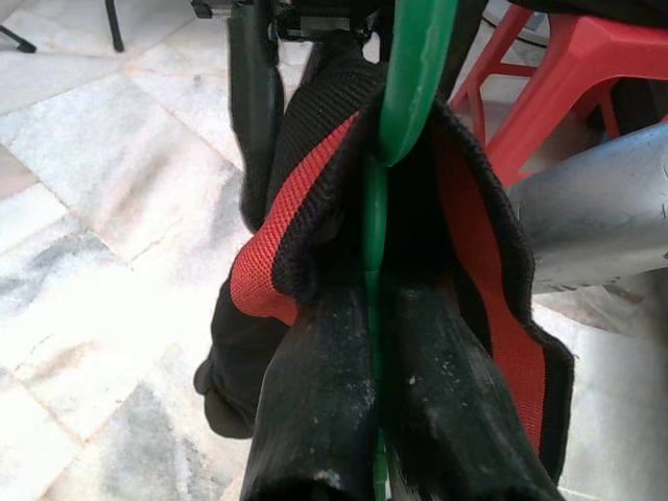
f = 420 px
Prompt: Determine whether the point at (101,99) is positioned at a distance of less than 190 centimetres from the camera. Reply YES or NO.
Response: YES

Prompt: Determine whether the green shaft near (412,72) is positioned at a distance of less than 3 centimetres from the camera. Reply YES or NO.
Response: NO

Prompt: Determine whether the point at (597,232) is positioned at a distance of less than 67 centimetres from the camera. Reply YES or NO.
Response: YES

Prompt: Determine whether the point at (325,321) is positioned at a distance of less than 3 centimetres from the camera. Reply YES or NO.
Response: NO

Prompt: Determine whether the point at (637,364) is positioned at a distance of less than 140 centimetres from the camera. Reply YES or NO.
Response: YES

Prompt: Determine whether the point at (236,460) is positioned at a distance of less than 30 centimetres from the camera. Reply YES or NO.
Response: NO

